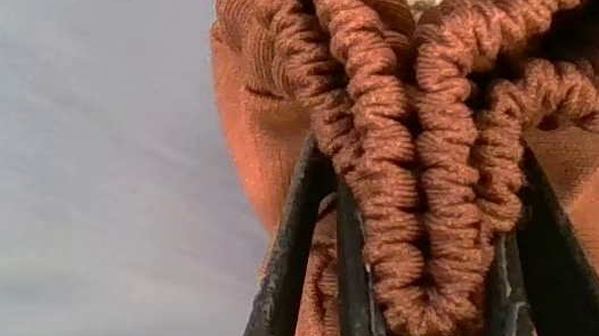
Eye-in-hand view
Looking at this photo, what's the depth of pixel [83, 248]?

7.9 in

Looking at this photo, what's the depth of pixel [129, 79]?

7.7 in

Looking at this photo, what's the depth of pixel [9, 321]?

7.9 in

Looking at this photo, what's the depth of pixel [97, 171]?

7.8 in

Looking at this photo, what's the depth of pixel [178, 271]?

8.0 in

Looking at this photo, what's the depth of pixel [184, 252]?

8.0 in

